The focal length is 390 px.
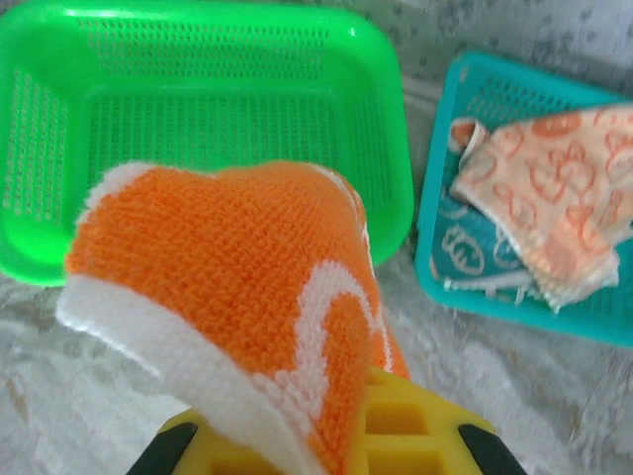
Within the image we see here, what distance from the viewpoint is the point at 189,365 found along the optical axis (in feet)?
0.153

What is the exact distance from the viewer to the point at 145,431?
1.263ft

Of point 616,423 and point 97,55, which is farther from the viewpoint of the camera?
point 616,423

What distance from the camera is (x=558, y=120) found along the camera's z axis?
43.0 cm

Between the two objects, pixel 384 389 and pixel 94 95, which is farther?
pixel 94 95

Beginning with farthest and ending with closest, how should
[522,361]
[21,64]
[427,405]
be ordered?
[522,361], [21,64], [427,405]

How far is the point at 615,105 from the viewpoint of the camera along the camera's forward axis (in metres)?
0.409

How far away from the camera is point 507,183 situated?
43.3 centimetres

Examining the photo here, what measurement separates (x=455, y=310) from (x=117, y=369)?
1.230 feet

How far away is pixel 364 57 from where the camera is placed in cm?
40.4

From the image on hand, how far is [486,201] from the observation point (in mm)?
424

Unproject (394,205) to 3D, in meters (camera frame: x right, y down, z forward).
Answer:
(0.070, -0.031, 0.374)

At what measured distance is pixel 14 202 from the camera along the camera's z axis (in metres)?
0.334

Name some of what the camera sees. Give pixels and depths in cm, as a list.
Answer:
- teal towel (475, 247): 44.5 cm
- peach towel (554, 188): 43.7 cm
- orange towel (227, 267): 5.4 cm

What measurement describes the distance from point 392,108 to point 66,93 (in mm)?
339

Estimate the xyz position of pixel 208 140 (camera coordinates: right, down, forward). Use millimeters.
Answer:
(-129, -112, 442)

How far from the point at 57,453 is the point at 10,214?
232 millimetres

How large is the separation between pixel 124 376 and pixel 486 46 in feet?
1.758
